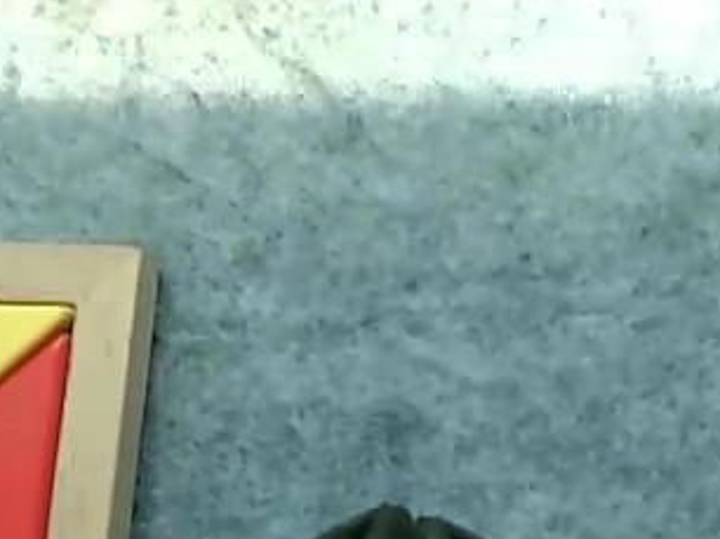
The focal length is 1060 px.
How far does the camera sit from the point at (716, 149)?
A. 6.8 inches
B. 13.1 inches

A. 6.8 inches

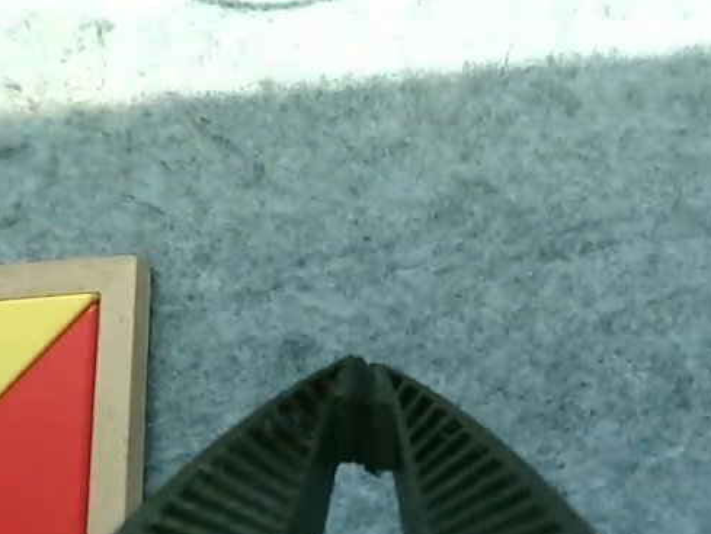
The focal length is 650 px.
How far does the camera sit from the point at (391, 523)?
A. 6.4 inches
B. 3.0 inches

A. 6.4 inches

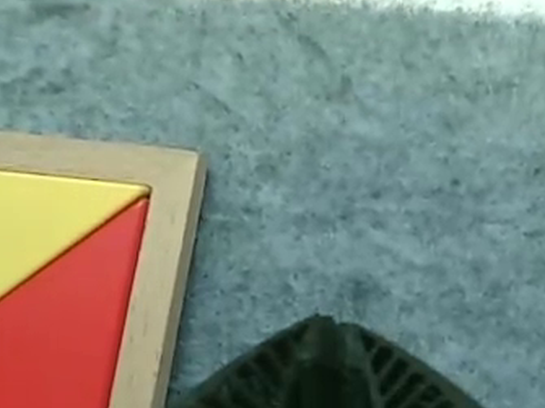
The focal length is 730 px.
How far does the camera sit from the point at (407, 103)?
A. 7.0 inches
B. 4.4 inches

A. 7.0 inches

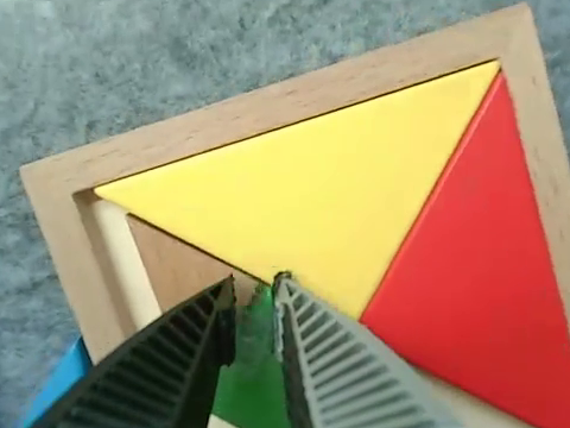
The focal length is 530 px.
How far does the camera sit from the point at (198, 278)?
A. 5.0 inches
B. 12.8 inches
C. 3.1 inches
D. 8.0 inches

A. 5.0 inches

